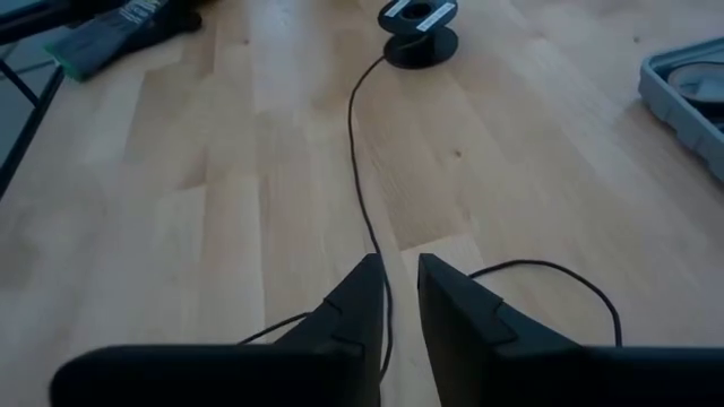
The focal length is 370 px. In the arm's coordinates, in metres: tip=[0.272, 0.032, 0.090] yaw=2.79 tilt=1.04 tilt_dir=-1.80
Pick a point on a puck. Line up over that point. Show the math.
Puck: pixel (421, 27)
Where the gripper would land: (428, 359)
Error right in the picture ≈ 0.023 m
Error up in the picture ≈ 0.241 m
Picture right, in the arm's axes = (cos(yaw), sin(yaw)) = (cos(2.79), sin(2.79)) = (-0.939, 0.344)
Picture up, in the arm's axes = (-sin(yaw), cos(yaw)) = (-0.344, -0.939)
Move = error right × picture right + error up × picture up = 0.023 × (-0.939, 0.344) + 0.241 × (-0.344, -0.939) = (-0.105, -0.218) m
Target = tip + move = (0.272, 0.032) + (-0.105, -0.218) = (0.167, -0.186) m
Length of the move = √((-0.105)² + (-0.218)²) = 0.242 m
Lined up before the move (within 0.02 m)? 0.242 ≥ 0.02, so no
